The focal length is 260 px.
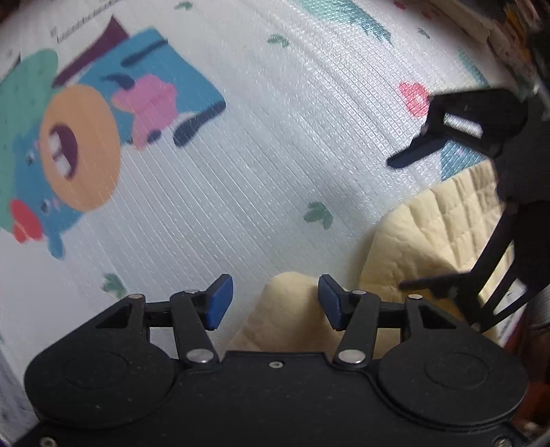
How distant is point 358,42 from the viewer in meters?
0.254

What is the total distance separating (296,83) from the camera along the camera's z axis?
0.235m

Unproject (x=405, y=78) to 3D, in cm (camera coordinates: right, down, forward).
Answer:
(16.4, -18.1, 25.7)

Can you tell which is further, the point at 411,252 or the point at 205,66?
the point at 205,66

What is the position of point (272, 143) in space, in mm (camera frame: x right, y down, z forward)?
(-4, -71, 225)

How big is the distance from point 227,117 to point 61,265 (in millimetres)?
225

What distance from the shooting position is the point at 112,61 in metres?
0.214

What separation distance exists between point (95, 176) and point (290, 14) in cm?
29.8

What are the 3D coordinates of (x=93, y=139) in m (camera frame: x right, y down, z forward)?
(-0.187, -0.085, 0.205)

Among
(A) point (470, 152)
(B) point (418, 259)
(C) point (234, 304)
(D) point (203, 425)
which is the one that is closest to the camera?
(D) point (203, 425)

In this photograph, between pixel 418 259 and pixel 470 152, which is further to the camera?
pixel 470 152

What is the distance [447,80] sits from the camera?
270 millimetres

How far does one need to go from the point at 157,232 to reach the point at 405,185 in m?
0.242

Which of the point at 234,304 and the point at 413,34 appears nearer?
the point at 234,304

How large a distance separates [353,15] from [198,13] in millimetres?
210

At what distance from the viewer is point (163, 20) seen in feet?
0.743

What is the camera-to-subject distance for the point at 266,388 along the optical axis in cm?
5.0

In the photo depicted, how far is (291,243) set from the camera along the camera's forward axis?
219mm

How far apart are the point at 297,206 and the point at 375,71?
19.6 cm

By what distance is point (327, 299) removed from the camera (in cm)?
12.4

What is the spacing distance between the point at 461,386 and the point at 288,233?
18.5 cm

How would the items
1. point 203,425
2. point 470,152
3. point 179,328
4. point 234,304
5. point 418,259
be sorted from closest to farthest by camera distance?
point 203,425
point 179,328
point 418,259
point 234,304
point 470,152

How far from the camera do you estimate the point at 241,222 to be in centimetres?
21.5
